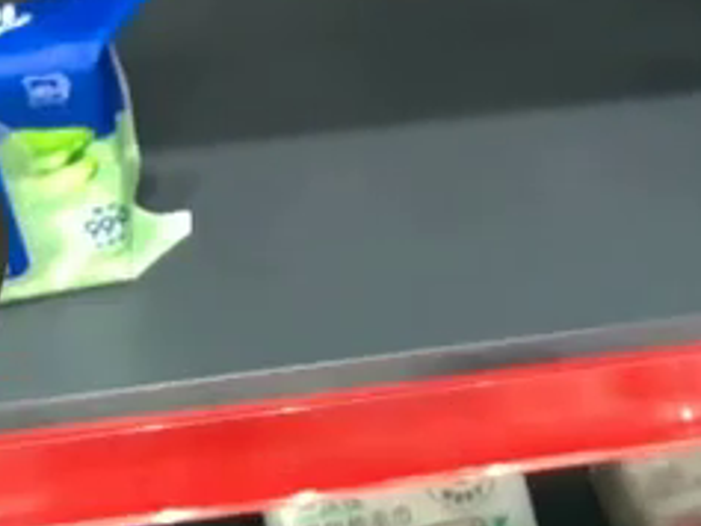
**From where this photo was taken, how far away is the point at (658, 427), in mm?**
around 346 mm

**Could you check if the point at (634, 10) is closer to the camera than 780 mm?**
yes

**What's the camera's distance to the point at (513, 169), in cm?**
around 41.0 cm

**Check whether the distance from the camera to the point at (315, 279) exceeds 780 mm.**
no

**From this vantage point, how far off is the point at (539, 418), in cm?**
around 33.5 cm

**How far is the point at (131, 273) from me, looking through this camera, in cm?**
around 35.3 cm

